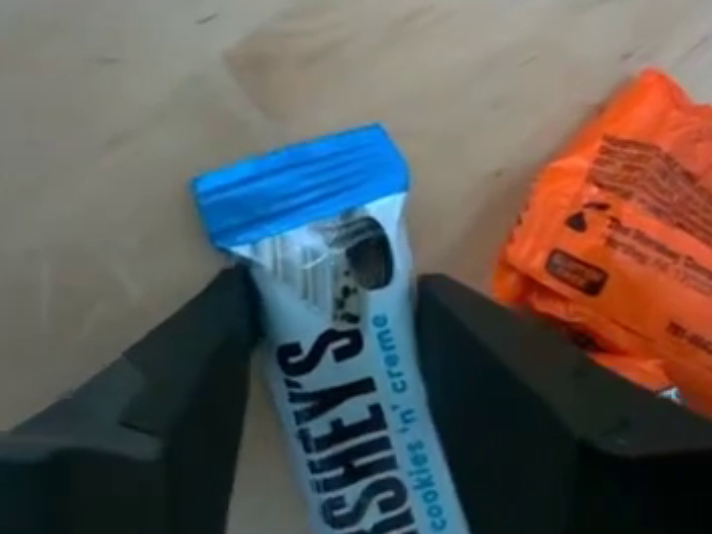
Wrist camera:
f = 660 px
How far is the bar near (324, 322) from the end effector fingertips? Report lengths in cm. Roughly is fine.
1cm
